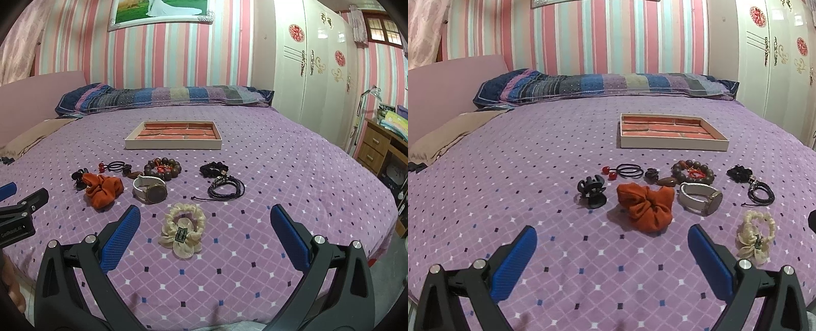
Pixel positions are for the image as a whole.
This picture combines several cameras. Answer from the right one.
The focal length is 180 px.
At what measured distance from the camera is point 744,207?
274mm

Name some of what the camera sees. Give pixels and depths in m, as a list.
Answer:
- orange scrunchie [645, 205]: 0.256 m

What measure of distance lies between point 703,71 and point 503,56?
2307 mm

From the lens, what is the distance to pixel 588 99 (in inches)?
46.80

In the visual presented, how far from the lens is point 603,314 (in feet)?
0.51

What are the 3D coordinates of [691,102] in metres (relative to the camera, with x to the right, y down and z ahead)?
(0.513, -0.408, 1.070)

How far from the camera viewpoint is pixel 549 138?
1.971ft

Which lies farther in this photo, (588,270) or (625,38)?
(625,38)

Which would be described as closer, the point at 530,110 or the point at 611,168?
the point at 611,168

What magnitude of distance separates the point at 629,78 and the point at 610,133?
0.85 meters

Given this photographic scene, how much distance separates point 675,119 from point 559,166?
0.50 meters

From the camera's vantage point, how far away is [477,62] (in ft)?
3.84

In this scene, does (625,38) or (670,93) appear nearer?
(670,93)

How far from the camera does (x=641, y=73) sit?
1.76 metres

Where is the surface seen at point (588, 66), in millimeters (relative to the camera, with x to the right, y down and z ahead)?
(-247, -1049, 1723)

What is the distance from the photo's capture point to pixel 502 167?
1.398 ft

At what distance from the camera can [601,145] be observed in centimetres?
52.8

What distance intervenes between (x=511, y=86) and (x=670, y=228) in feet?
5.24
